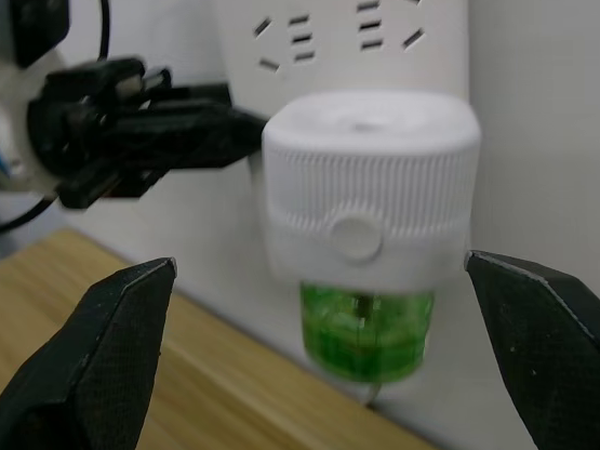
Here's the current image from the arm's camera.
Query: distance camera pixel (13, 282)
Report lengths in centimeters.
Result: 52.5 cm.
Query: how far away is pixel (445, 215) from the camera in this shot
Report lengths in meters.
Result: 0.106 m.
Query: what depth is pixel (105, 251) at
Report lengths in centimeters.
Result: 56.2 cm.
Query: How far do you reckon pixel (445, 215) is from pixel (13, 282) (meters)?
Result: 0.588 m.
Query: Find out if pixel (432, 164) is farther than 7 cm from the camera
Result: Yep.
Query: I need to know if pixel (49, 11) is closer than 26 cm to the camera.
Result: Yep.
